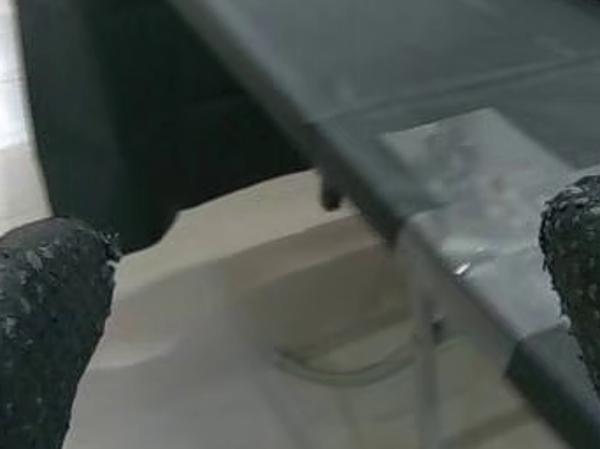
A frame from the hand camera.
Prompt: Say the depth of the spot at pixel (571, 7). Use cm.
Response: 40.8

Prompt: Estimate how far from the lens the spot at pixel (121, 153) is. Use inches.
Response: 34.6

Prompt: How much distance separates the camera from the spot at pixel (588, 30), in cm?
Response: 38.6

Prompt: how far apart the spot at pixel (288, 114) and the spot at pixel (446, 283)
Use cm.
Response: 12.2

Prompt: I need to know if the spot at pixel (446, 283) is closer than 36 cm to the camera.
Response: yes

